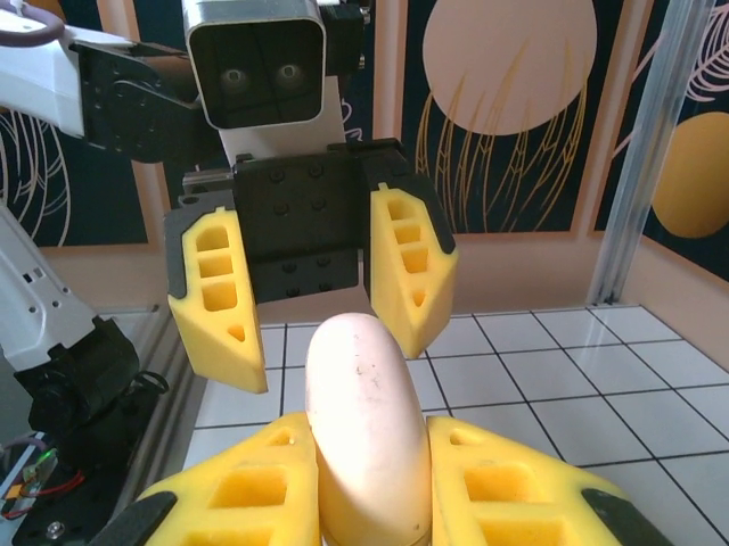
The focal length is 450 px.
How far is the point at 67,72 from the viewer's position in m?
0.25

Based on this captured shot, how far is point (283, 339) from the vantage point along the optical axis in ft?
2.18

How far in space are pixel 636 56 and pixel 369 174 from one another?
0.69 m

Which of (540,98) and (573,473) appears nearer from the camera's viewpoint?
(573,473)

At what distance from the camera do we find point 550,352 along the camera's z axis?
649mm

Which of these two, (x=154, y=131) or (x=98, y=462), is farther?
(x=98, y=462)

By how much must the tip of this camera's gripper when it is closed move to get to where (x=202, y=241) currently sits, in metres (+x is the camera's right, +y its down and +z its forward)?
(-0.059, -0.047, 0.064)

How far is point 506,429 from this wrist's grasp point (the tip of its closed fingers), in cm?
47.4

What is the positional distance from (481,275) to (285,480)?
0.76 m

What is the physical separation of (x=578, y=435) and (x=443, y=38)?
1.774 feet

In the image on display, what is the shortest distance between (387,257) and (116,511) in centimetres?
41.7

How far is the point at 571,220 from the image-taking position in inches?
30.35

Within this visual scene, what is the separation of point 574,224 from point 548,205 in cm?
6.7

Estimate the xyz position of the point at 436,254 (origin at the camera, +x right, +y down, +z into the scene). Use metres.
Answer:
(0.026, -0.008, 0.160)

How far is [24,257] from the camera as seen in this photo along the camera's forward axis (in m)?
0.36

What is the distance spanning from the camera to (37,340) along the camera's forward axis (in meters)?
0.36

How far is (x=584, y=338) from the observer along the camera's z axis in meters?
0.68

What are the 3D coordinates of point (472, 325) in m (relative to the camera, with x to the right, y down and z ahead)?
(0.170, 0.076, 0.708)

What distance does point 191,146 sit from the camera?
24.3cm

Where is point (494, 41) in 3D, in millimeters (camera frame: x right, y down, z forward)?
(184, -334, 630)

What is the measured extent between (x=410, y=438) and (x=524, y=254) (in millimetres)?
765

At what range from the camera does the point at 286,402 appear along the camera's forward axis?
0.55 metres

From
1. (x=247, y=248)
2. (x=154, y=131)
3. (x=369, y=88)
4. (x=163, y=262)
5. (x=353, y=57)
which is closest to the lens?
(x=353, y=57)

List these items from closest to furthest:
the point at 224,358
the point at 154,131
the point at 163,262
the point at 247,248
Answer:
the point at 224,358 → the point at 247,248 → the point at 154,131 → the point at 163,262

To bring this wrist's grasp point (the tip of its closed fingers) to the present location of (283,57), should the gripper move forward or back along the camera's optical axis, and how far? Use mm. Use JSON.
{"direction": "forward", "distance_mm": 49}

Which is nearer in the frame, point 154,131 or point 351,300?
point 154,131

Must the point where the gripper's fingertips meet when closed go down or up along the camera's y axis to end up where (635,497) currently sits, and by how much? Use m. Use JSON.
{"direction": "down", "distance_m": 0.181}
